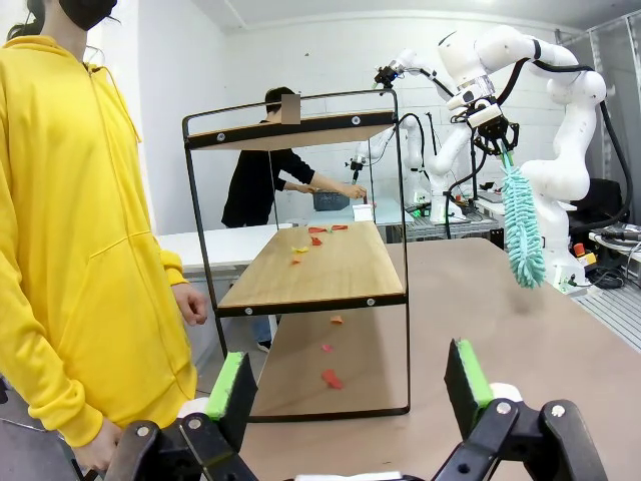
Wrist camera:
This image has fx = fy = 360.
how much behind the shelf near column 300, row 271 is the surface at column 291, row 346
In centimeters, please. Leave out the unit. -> 13.4
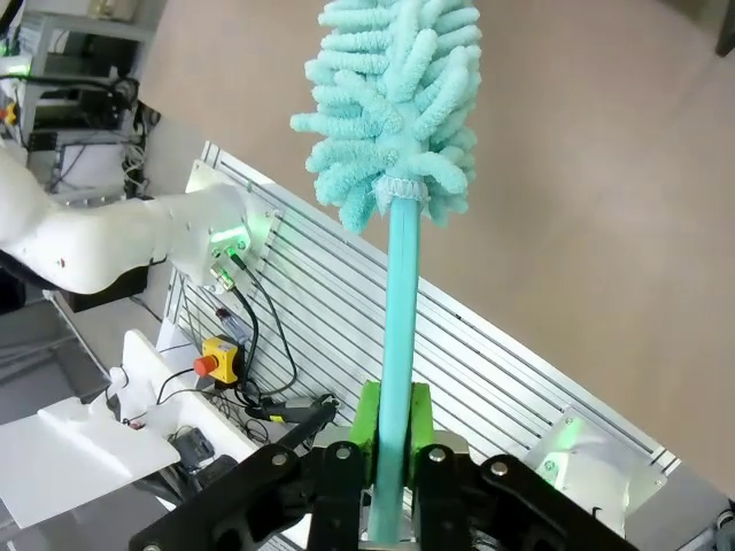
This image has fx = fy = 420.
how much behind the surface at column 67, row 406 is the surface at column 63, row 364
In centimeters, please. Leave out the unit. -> 184.4
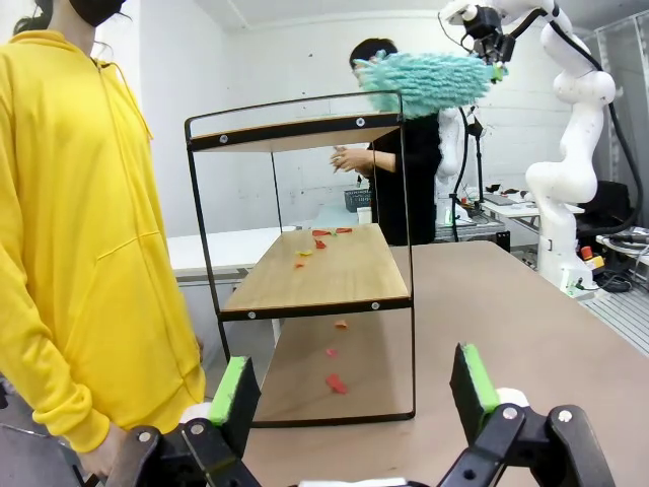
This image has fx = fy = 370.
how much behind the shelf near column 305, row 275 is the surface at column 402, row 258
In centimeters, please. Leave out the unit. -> 58.2
